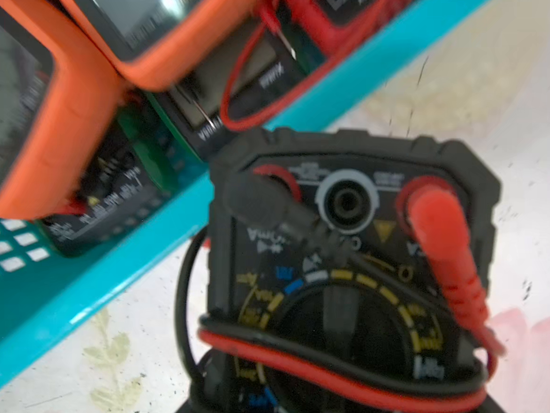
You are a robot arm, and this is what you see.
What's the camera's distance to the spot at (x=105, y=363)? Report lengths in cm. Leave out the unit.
25.6
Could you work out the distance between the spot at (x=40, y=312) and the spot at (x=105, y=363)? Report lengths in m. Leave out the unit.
0.147
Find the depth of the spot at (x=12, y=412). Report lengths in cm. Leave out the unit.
27.4
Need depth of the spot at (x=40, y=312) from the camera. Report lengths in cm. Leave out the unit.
13.4
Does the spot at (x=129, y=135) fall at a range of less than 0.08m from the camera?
no
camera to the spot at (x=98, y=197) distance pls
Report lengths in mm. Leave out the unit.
197
